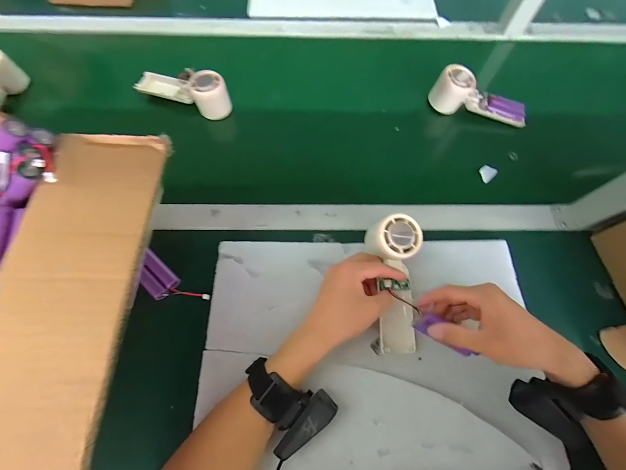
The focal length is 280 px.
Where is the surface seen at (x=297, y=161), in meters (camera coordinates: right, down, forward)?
(-0.035, -0.168, 0.644)

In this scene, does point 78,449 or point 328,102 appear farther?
point 328,102

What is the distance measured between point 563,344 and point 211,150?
0.66m

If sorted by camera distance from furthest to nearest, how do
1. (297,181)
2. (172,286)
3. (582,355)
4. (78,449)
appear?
(297,181)
(172,286)
(582,355)
(78,449)

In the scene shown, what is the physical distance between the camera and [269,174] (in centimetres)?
66.2

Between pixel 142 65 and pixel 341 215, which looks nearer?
pixel 341 215

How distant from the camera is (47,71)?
2.600 ft

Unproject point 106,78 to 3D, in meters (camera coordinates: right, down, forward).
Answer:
(-0.651, -0.494, 0.894)

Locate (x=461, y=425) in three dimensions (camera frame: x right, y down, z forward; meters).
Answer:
(0.157, 0.202, 0.302)

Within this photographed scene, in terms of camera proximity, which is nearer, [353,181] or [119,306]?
[119,306]

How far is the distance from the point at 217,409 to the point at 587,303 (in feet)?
1.57

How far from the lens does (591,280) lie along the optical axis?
1.272 feet

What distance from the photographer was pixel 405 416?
0.30 metres

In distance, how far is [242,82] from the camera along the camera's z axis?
63.2 cm

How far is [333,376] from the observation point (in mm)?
329

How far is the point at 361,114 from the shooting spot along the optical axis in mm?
550

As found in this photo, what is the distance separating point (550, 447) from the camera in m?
0.30

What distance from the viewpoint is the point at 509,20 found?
1.883 ft

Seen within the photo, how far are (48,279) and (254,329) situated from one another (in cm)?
21.0

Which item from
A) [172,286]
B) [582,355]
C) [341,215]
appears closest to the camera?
[582,355]

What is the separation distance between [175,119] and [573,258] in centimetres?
74.1

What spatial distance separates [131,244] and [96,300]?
0.05 m

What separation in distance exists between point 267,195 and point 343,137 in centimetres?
21.7
